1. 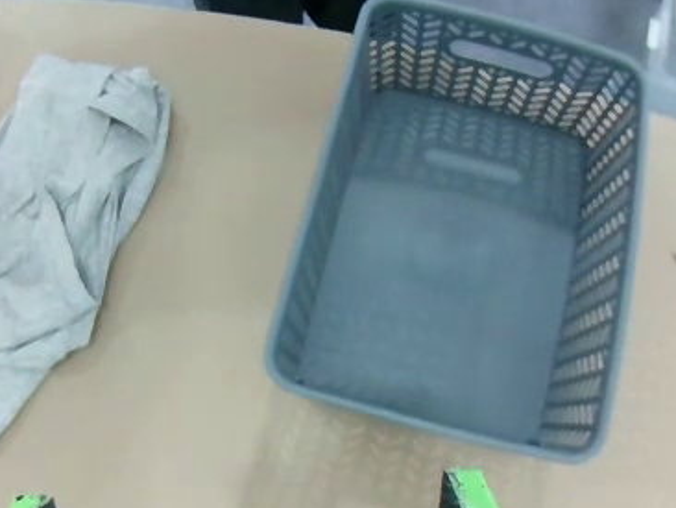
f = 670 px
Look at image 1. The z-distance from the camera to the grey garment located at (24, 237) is 53.8 cm.
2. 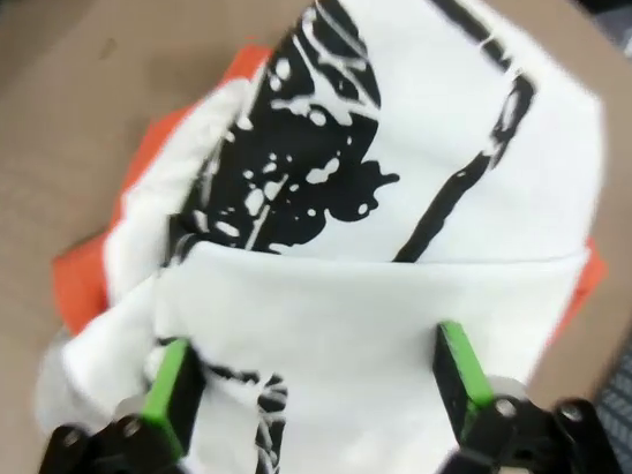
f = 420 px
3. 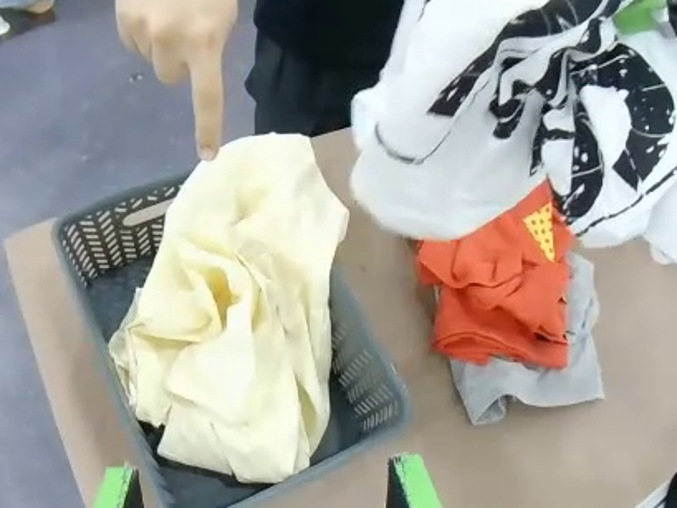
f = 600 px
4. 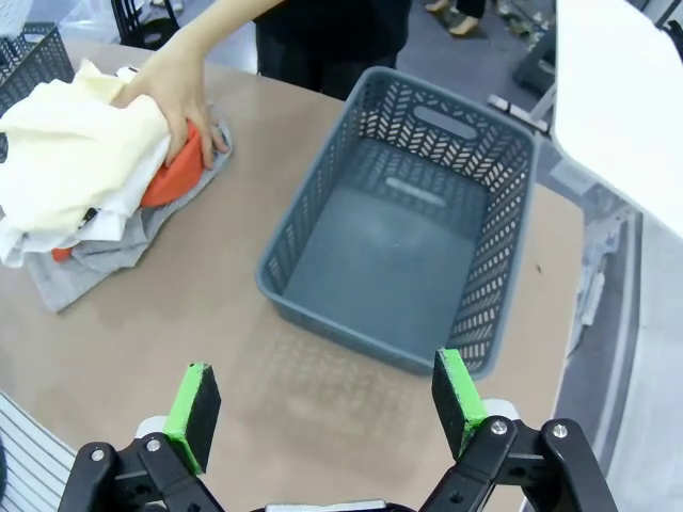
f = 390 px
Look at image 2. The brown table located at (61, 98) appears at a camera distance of 19.6 cm.
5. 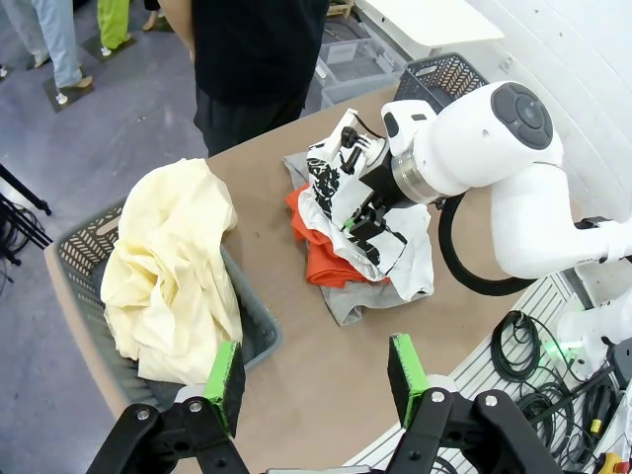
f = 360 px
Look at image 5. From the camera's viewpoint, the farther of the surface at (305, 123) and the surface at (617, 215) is the surface at (617, 215).
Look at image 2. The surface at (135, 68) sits 20.0 cm from the camera.
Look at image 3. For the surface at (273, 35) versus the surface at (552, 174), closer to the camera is the surface at (552, 174).
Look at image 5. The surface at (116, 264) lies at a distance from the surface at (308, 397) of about 35.2 cm.
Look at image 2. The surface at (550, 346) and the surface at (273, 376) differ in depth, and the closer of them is the surface at (273, 376).
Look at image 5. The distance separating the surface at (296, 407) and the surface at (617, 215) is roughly 197.4 cm.
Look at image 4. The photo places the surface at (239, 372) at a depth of 40.8 cm.
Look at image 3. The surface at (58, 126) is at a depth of 171.1 cm.
